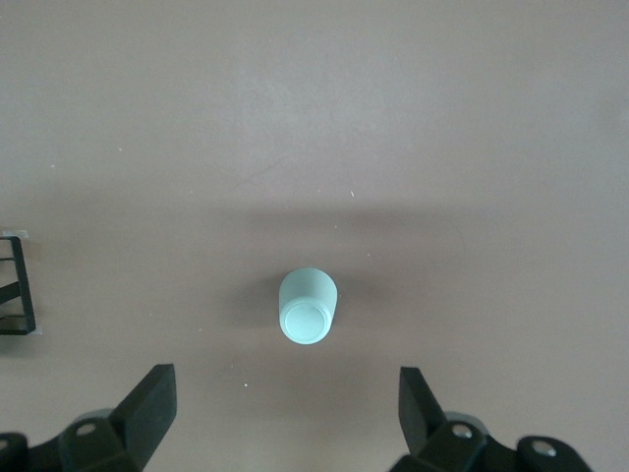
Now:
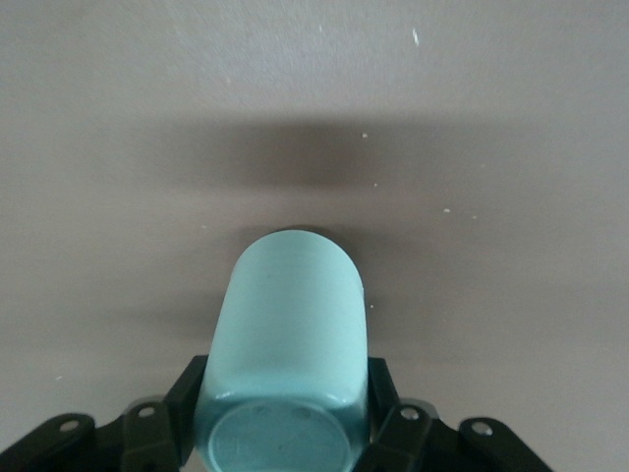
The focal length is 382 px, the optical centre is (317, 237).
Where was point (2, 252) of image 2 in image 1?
[191, 270]
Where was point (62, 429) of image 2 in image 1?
on the gripper
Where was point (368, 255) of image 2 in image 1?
[338, 272]
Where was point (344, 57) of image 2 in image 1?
[328, 200]
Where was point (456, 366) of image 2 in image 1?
[380, 324]
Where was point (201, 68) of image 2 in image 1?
[278, 203]
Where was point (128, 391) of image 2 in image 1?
[231, 337]
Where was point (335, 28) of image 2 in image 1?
[325, 190]
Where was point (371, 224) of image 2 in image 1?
[339, 260]
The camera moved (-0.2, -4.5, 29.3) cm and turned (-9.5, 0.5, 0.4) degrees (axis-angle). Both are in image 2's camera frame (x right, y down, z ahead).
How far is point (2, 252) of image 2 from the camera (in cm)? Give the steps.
Same point in image 1: (191, 270)
Lens distortion: small
With the camera's turn undone = (191, 270) rotated by (9.5, -0.5, -0.4) degrees = (187, 207)
Disparity in x = 187 - 2 = 185 px
Pixels from centre = 187 - 317 = -130 px
Depth = (focal length · move right - pixels from centre · move ahead) / disparity = (382 · (-0.2) - (-130) · 29.3) / 185 = (-76.4 - (-3809)) / 185 = 3732.6 / 185 = 20.2 cm
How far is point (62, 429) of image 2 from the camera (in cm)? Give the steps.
Same point in image 1: it moves with the camera, so can't triangulate
Depth by eye ≈ 10.3 cm
